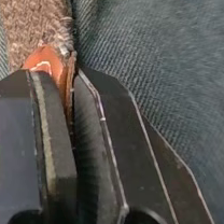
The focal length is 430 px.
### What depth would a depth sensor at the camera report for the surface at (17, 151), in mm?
~62 mm.

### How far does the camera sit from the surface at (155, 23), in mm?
~107 mm.

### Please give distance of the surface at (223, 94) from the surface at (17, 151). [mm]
~54 mm.

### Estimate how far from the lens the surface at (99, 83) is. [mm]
~78 mm.

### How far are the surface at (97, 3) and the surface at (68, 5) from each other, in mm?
~13 mm.

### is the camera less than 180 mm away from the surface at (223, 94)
Yes.

